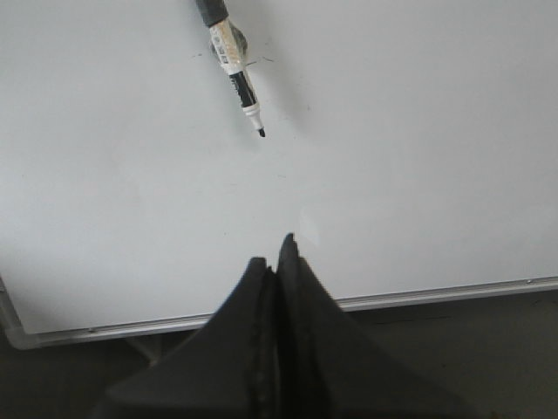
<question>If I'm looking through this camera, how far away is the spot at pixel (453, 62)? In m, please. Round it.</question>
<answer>approximately 0.37 m</answer>
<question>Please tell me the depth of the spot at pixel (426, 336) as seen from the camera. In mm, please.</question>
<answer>approximately 1141 mm</answer>
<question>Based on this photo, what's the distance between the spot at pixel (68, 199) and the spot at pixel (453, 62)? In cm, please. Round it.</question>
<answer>approximately 37 cm</answer>
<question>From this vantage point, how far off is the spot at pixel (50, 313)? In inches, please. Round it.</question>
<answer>approximately 18 in</answer>
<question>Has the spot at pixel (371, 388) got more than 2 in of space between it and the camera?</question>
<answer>yes</answer>
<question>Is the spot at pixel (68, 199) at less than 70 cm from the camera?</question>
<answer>yes</answer>
